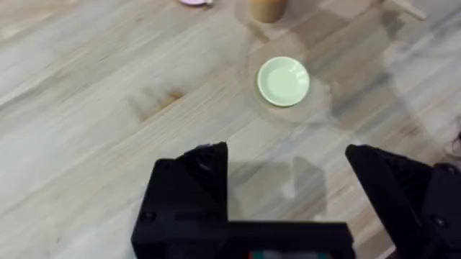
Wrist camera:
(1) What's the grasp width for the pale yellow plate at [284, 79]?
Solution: The pale yellow plate at [284, 79]: about 8.0 centimeters.
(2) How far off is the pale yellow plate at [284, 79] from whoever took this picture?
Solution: Estimated at 40.8 centimeters.
